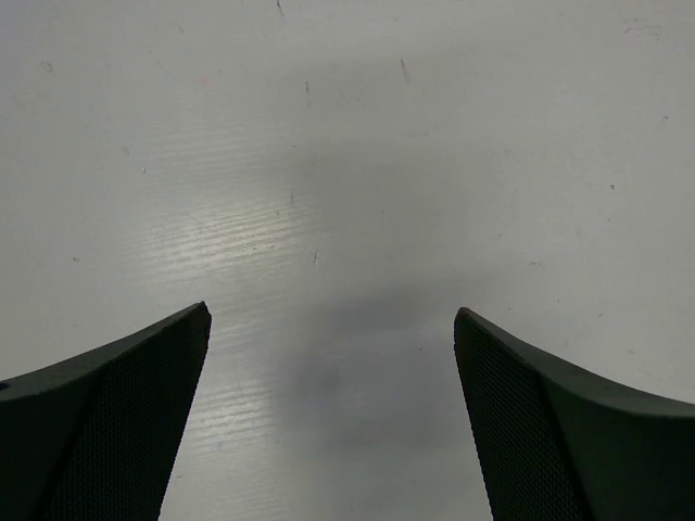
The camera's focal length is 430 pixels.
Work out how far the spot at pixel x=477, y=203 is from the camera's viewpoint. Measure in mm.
around 276 mm
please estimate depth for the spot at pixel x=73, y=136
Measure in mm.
around 249 mm
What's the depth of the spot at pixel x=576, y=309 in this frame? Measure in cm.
around 28.1 cm
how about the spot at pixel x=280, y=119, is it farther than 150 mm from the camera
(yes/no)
yes
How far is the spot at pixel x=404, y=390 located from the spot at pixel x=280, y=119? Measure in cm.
around 18.6 cm
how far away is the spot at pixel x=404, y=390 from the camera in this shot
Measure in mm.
around 266 mm
